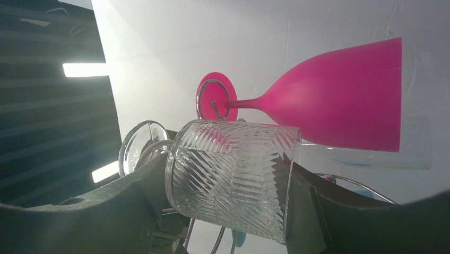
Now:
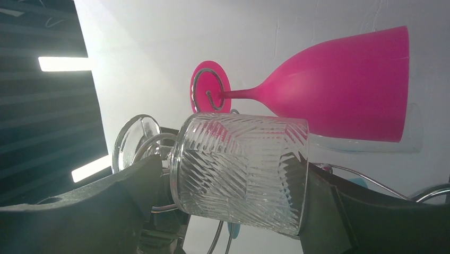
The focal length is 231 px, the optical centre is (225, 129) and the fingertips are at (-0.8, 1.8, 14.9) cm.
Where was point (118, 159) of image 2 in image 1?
[123, 162]
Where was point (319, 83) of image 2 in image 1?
[317, 94]
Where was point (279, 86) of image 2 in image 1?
[280, 96]
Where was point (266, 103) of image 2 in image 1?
[268, 112]
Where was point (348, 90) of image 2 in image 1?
[344, 102]
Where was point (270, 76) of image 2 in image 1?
[271, 87]
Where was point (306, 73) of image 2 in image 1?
[305, 84]
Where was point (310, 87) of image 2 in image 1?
[308, 97]
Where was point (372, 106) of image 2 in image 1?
[367, 118]
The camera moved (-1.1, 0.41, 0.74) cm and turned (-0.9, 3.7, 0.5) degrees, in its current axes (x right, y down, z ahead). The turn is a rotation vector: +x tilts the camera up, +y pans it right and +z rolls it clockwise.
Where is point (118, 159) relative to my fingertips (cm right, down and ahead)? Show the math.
In image 1: (123, 162)
Lens distortion: small, but the parallax is too slight for a reliable depth
Depth by eye ≈ 16.6 cm
Right of the camera = (x - centre x) · depth / focal length = (118 - 225) · 16.6 / 231 = -7.7 cm
Down from the camera = (y - centre y) · depth / focal length = (159 - 129) · 16.6 / 231 = 2.2 cm
From the fingertips = (right, down, depth) - fingertips = (-7.7, 2.2, 16.6) - (-0.8, 1.8, 14.9) = (-6.9, 0.4, 1.7) cm
Between the fingers? no
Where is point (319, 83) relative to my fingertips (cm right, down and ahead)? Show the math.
In image 1: (317, 94)
Lens distortion: small
With the camera's turn undone = (317, 94) rotated by (0.9, -3.7, -0.5) degrees = (300, 90)
Parallax in x = 300 - 319 = -19 px
Pixels from centre = 300 - 225 = 75 px
Depth = (focal length · move right - pixels from centre · move ahead) / parallax = (231 · (-1.1) - 75 · 0.74) / (-19) = (-254.1 - 55.5) / (-19) = -309.6 / (-19) = 16.3 cm
Right of the camera = (x - centre x) · depth / focal length = (319 - 225) · 16.3 / 231 = 6.6 cm
Down from the camera = (y - centre y) · depth / focal length = (83 - 129) · 16.3 / 231 = -3.2 cm
From the fingertips = (right, down, depth) - fingertips = (6.6, -3.2, 16.3) - (-0.8, 1.8, 14.9) = (7.4, -5.0, 1.4) cm
Between the fingers? no
